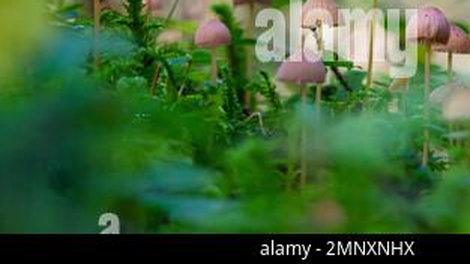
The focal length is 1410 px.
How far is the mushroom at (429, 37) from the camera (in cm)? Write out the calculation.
Edges: (426, 5), (426, 164)
Actual size ≈ 5.4 cm
Size in the image = 164 − 5 = 159 px
Depth = focal length × actual size ÷ size in the image = 1410 × 5.4 ÷ 159 = 47.9 cm
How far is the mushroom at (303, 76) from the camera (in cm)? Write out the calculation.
Edges: (322, 62), (299, 179)
Actual size ≈ 3.9 cm
Size in the image = √((322 − 299)² + (179 − 62)²) = 119 px
Depth = focal length × actual size ÷ size in the image = 1410 × 3.9 ÷ 119 = 46.2 cm
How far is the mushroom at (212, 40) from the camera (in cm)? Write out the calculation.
Edges: (229, 30), (211, 81)
Actual size ≈ 2.0 cm
Size in the image = √((229 − 211)² + (81 − 30)²) = 54 px
Depth = focal length × actual size ÷ size in the image = 1410 × 2.0 ÷ 54 = 52.2 cm
